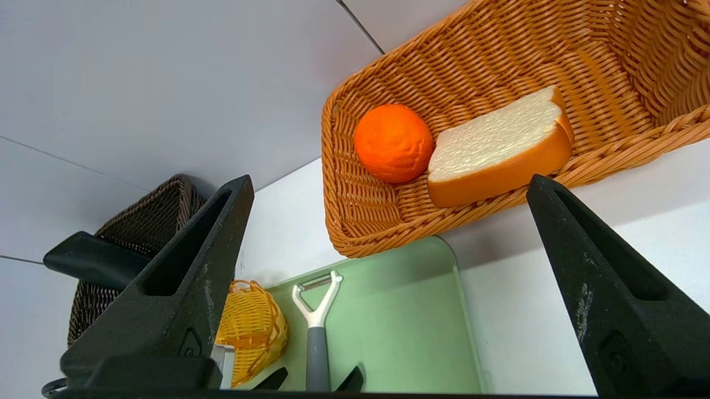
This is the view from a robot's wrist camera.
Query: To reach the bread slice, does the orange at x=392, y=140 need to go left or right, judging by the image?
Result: Right.
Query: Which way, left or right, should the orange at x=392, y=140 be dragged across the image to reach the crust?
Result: Right.
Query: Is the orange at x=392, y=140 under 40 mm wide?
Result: No.
